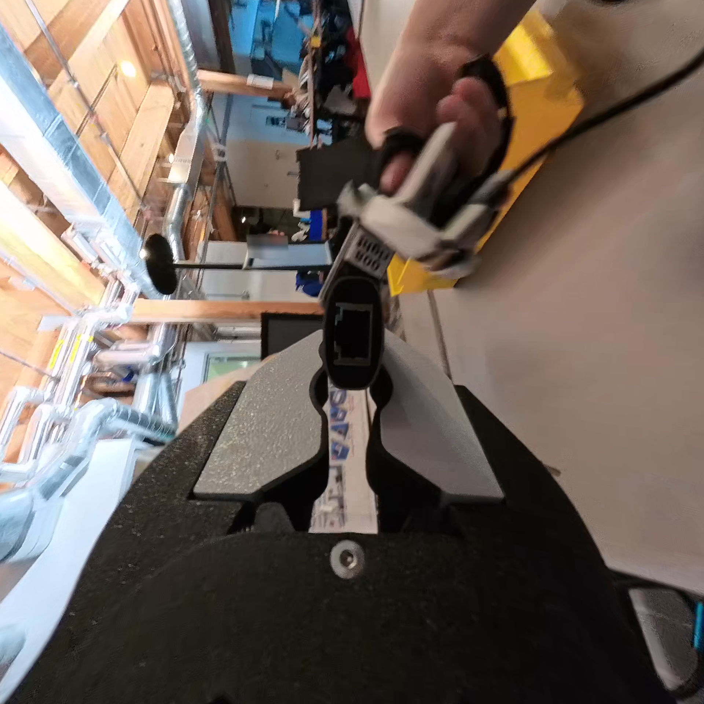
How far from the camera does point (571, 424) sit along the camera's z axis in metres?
0.274

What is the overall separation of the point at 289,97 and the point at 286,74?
0.337 meters

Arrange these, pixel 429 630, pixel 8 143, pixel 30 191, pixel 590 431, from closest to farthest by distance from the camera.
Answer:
pixel 429 630 < pixel 590 431 < pixel 8 143 < pixel 30 191

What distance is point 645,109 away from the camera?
21.3cm

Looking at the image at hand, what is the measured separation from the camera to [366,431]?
1.477 ft

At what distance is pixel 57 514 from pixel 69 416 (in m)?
0.700

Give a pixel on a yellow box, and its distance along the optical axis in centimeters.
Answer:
[533, 125], 26.5 centimeters

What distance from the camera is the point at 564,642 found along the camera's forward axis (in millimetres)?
41

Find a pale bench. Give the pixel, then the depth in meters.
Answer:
(571, 362), 0.274 meters

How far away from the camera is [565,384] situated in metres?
0.280

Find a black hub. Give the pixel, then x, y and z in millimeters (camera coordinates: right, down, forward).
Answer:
(352, 335), at (0, -4, 78)

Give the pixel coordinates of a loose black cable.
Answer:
(591, 120)

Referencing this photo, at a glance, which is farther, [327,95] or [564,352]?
[327,95]

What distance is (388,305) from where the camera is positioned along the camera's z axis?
3312 mm

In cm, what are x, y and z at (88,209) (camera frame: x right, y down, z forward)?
(-208.7, -112.7, 234.3)

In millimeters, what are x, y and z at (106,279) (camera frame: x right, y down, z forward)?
(-2524, -740, 3032)

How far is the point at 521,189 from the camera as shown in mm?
327

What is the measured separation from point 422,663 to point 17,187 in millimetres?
4058

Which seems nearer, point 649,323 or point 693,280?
point 693,280

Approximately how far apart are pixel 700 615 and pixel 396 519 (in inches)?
10.74

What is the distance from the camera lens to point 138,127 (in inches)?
170.07
